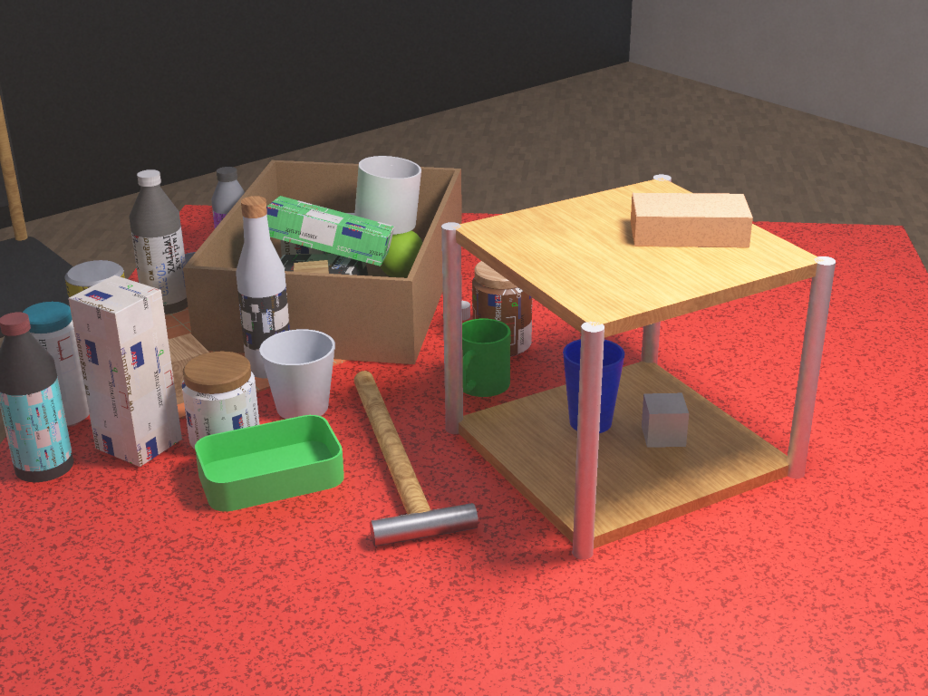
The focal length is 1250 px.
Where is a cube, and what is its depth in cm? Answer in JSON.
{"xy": [664, 420], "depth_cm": 140.5}
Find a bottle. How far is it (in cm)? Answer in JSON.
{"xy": [259, 285], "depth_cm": 152.9}
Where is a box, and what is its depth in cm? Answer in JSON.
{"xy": [329, 230], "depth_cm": 168.9}
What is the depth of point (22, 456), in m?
1.384
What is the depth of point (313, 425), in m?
1.452
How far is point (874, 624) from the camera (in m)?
1.180
